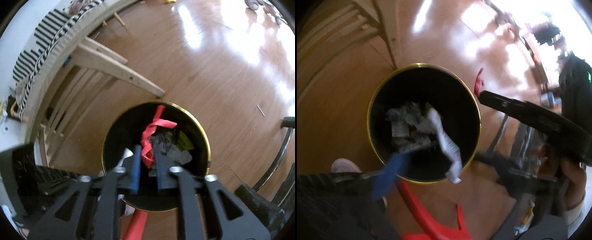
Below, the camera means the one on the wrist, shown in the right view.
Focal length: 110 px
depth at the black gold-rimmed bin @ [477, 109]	0.273 m
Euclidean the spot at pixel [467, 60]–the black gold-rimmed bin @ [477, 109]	0.536 m
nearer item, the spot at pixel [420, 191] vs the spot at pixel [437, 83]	the spot at pixel [437, 83]
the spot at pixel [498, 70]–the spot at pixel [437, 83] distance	0.794 m
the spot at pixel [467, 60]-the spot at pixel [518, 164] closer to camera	the spot at pixel [518, 164]
